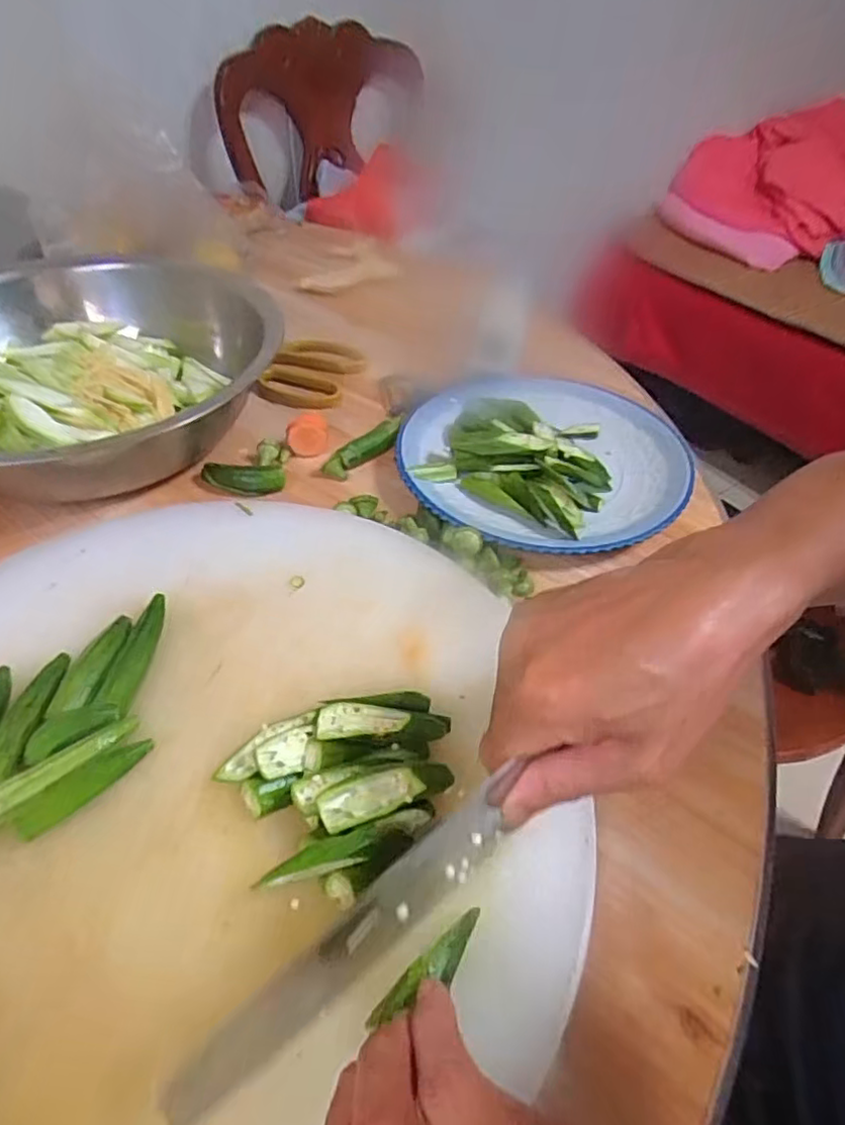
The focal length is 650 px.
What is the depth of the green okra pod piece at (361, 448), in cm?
56.2
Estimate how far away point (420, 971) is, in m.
0.264
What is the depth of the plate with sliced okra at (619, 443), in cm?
54.9
